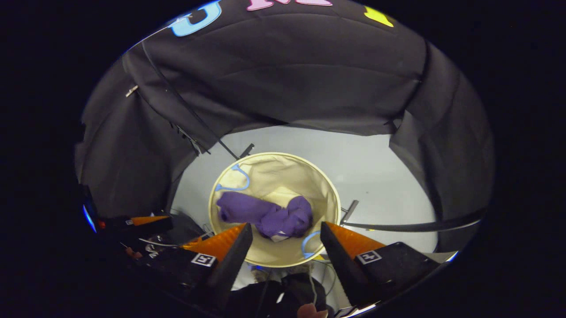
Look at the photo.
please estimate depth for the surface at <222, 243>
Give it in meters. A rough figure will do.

approx. 0.10 m

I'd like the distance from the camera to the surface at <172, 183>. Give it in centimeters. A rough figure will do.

approx. 106 cm

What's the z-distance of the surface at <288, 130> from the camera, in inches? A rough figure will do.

approx. 43 in

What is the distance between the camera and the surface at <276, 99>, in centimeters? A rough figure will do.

approx. 75 cm

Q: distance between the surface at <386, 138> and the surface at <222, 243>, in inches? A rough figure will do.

approx. 47 in

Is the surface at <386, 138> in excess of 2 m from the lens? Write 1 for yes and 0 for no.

0

